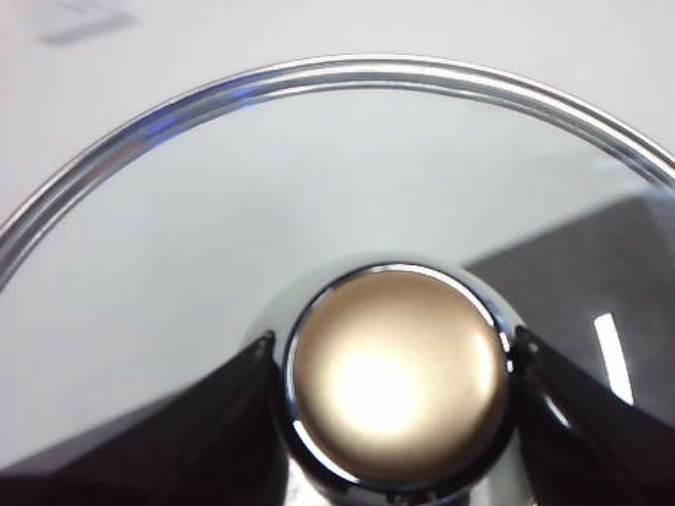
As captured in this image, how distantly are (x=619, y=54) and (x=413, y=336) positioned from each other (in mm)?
919

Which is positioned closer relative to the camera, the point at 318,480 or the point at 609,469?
the point at 609,469

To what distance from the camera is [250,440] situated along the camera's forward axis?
0.358ft

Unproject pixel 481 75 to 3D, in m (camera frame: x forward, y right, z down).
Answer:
(0.198, 0.045, -0.055)

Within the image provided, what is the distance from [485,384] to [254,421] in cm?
3.8

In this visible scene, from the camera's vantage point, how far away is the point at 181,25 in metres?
0.637

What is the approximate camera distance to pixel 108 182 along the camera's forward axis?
21.1cm

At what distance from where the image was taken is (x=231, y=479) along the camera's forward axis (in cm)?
10.2

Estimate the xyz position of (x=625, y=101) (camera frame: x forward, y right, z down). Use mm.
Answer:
(936, 428, -226)

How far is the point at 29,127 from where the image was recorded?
0.625 meters

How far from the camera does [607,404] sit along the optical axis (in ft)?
0.310

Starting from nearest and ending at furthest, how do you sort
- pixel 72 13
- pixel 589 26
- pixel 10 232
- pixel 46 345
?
pixel 10 232, pixel 46 345, pixel 72 13, pixel 589 26

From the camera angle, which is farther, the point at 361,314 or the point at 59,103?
the point at 59,103

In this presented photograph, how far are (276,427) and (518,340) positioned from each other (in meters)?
0.047

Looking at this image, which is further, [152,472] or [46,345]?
[46,345]

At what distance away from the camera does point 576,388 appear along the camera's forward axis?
0.326ft

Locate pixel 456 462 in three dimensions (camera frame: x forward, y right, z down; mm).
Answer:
(101, 18, 32)

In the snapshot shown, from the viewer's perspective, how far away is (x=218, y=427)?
96 mm

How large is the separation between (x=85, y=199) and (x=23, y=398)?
0.064m

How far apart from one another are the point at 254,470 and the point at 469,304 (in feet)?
0.148

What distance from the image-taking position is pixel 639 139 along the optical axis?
187mm

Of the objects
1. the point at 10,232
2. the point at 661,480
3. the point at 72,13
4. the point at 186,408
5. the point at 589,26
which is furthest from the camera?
the point at 589,26

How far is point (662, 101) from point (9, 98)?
34.69 inches
